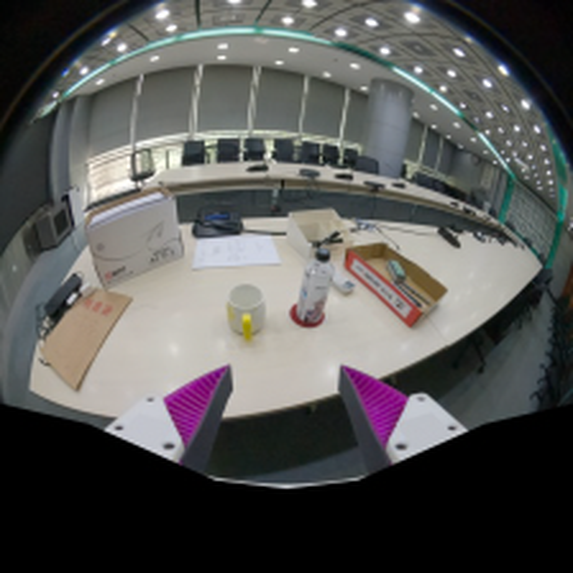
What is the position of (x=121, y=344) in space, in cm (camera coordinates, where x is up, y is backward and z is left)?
(-14.4, -41.9, 40.9)

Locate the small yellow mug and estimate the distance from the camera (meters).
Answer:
(246, 313), 0.461 meters

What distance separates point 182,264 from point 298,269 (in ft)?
1.275

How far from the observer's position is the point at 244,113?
393.2cm

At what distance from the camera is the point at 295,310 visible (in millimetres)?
584

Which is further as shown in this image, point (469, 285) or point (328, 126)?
point (328, 126)

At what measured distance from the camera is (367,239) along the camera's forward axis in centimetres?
100.1

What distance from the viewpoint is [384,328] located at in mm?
565

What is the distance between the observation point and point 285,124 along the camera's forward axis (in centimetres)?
447.8

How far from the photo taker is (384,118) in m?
3.310

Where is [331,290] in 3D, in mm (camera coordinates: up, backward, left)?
(-15, -669, -131)

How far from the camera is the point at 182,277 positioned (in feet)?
2.098

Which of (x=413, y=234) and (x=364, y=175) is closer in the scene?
(x=413, y=234)

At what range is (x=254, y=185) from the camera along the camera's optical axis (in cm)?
187.1

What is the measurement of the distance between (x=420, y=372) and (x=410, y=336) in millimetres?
1084

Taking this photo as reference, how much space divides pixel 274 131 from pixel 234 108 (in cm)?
122.0

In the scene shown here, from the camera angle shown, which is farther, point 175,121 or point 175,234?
point 175,121

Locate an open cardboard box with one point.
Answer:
(397,280)

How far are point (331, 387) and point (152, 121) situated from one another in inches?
218.45

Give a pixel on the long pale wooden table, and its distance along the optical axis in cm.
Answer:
(180, 321), 50.9 cm
